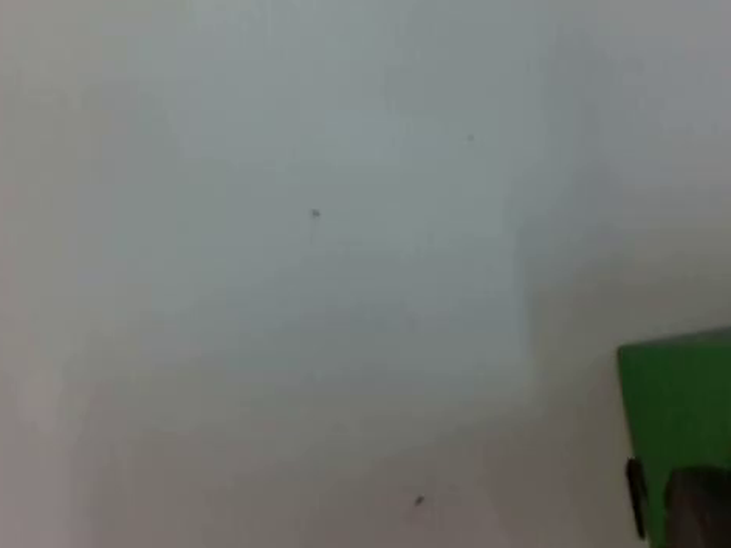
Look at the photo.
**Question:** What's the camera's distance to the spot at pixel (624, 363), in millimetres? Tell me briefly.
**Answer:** About 152 mm.

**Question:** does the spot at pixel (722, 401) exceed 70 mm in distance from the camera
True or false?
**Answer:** true

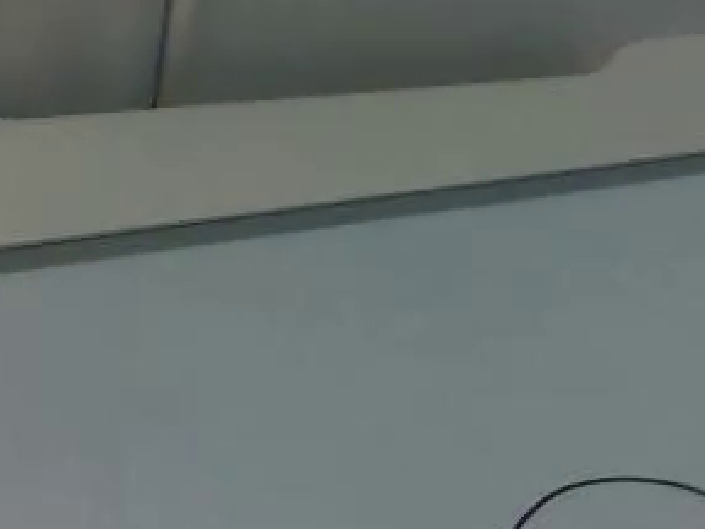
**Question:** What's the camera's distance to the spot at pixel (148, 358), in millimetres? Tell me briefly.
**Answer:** About 579 mm.

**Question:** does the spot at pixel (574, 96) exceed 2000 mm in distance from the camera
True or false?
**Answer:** false

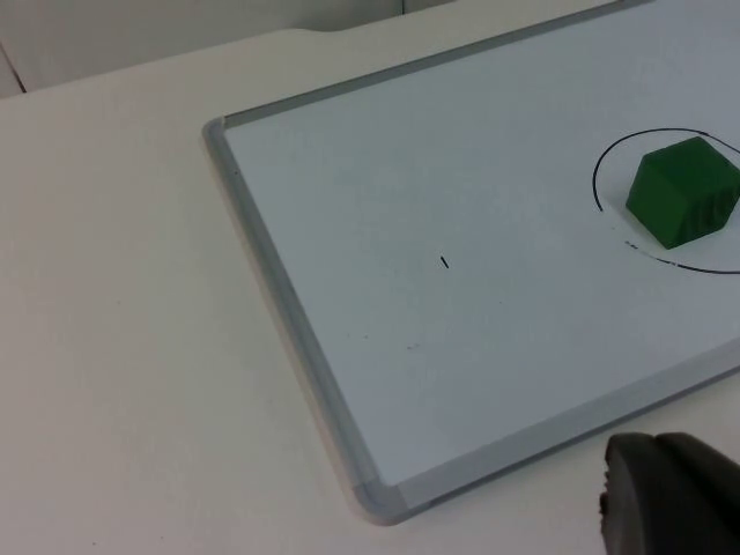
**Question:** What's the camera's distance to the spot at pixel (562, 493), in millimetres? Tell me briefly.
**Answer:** About 392 mm.

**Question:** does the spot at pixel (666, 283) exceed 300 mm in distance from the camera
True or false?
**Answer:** true

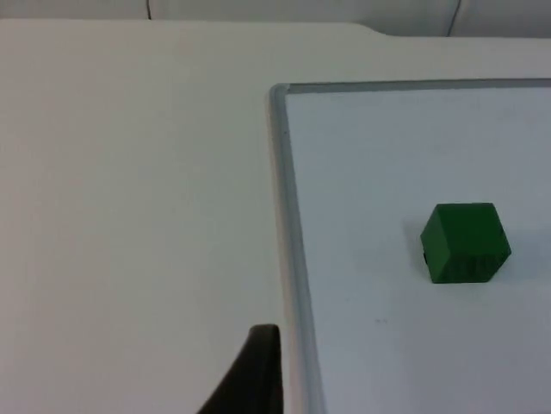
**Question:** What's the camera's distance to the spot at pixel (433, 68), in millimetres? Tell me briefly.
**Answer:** About 626 mm.

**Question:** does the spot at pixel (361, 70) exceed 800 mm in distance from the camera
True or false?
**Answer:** false

